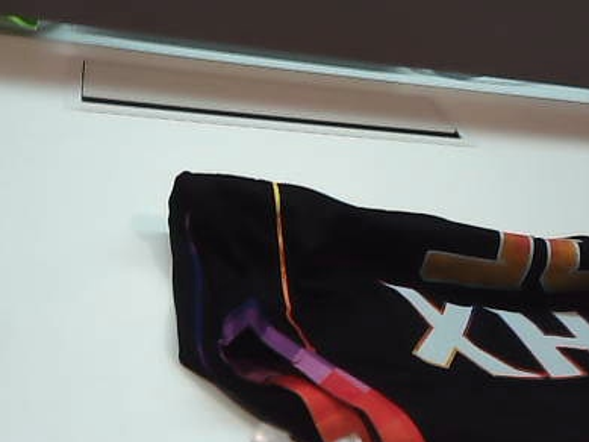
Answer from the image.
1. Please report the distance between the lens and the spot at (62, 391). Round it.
~33 centimetres
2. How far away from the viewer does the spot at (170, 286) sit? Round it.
~42 centimetres
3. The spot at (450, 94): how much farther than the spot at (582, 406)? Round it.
~44 centimetres
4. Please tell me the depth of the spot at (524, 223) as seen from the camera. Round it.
~58 centimetres
